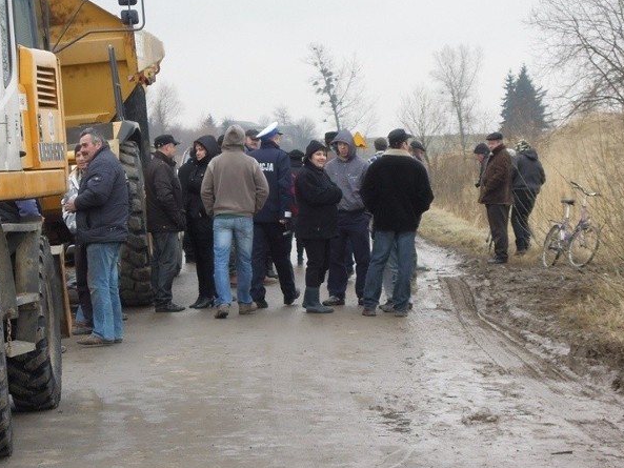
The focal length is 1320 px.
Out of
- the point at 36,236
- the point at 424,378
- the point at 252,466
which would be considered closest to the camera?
the point at 252,466

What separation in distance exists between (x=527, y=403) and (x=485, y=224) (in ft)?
61.4

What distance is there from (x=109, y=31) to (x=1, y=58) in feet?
19.5

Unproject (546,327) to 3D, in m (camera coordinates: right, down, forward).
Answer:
(2.23, 0.89, 12.59)

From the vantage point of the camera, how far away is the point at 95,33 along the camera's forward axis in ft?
51.1

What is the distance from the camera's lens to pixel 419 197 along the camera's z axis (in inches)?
543

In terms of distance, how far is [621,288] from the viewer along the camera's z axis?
12.3 metres

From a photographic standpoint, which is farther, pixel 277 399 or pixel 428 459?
pixel 277 399

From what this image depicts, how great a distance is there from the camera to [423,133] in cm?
5294

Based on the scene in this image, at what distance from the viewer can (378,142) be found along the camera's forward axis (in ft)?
57.4

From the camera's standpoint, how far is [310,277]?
557 inches

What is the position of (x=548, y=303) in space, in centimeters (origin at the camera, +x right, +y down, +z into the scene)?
(253, 74, 1414)

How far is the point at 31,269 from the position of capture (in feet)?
26.9

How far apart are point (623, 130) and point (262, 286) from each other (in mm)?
4834

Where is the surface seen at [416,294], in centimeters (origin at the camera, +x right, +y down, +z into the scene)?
(125, 73, 1591)

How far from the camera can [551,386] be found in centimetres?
941

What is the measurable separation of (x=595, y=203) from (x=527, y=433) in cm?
888

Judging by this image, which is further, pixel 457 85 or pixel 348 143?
pixel 457 85

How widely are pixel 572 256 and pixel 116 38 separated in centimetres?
655

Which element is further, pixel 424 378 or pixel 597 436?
pixel 424 378

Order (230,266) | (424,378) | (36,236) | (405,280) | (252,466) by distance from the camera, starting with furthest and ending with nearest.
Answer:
(230,266), (405,280), (424,378), (36,236), (252,466)

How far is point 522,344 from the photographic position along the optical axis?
38.5 ft

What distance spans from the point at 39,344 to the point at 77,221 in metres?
3.59
